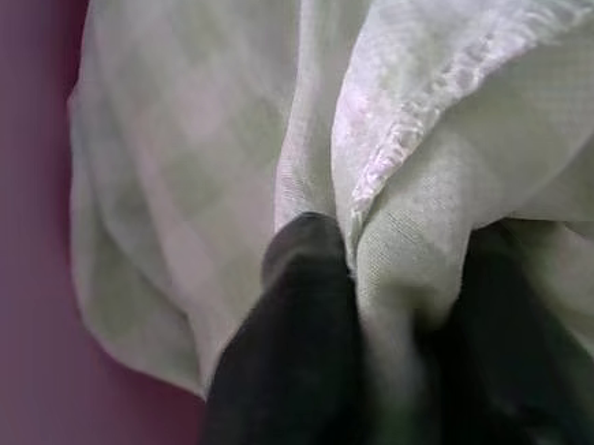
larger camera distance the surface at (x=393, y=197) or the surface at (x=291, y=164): the surface at (x=291, y=164)
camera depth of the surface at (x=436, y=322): 3 inches
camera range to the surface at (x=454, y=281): 3 inches
